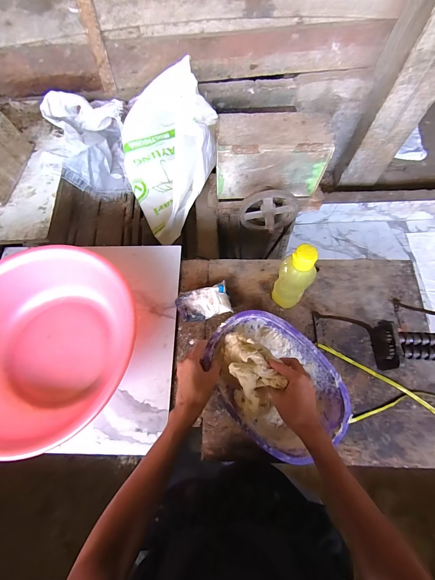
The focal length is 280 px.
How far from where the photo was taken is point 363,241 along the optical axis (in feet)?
5.63

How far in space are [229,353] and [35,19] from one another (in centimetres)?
153.1

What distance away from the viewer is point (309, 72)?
4.659 ft

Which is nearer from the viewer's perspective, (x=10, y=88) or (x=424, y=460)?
(x=424, y=460)

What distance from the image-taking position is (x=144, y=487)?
410 millimetres

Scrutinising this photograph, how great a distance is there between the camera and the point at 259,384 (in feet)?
1.75

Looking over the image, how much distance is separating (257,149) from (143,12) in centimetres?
88.2

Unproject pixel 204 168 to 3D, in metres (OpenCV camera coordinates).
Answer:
(-0.046, -0.431, 1.005)

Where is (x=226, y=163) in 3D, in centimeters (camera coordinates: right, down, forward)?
(2.7, -39.4, 88.5)

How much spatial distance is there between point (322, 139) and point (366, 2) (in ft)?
3.02

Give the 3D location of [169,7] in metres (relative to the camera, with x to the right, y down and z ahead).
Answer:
(-0.193, -1.145, 1.152)

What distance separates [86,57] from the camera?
127.4 centimetres

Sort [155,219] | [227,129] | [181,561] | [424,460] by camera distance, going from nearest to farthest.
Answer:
[181,561]
[424,460]
[227,129]
[155,219]

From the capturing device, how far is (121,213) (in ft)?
4.24

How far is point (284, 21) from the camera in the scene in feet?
4.03

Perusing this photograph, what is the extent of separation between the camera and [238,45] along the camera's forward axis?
1299mm

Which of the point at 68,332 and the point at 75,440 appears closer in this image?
the point at 75,440

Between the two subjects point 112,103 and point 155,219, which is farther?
point 112,103

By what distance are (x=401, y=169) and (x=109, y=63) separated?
1939 mm

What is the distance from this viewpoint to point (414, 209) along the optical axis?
1.71m

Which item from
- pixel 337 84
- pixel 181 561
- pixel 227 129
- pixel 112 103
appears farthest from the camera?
pixel 337 84

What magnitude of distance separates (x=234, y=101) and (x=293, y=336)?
4.441 ft

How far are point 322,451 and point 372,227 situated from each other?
1.67 m
